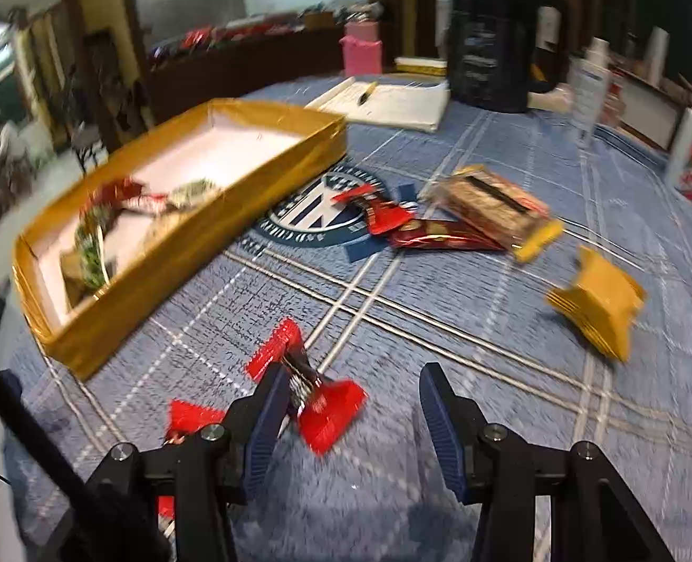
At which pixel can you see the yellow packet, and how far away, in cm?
[595, 309], 14.5 cm

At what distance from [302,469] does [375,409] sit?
0.148ft

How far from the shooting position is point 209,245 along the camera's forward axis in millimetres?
210

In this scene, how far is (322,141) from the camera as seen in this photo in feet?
0.873

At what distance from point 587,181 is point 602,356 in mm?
239

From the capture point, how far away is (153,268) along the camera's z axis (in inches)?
6.88

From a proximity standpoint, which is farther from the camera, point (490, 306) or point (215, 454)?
point (490, 306)

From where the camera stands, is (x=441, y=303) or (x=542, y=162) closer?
(x=441, y=303)

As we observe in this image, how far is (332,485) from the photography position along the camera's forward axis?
0.122m

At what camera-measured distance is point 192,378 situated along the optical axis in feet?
0.521

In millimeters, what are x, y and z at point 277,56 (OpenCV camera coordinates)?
(-305, -978, 1145)

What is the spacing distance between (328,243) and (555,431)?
18.4 centimetres

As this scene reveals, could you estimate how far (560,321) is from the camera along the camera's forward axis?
0.559 feet

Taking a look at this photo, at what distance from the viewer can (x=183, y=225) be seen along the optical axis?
0.601 ft

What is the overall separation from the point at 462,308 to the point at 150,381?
188mm

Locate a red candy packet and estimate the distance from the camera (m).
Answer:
(305,383), 0.137 m

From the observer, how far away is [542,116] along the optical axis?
41.1 centimetres

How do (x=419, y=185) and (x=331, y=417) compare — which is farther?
(x=419, y=185)

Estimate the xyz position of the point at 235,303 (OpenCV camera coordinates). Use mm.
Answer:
(-68, 14, 192)
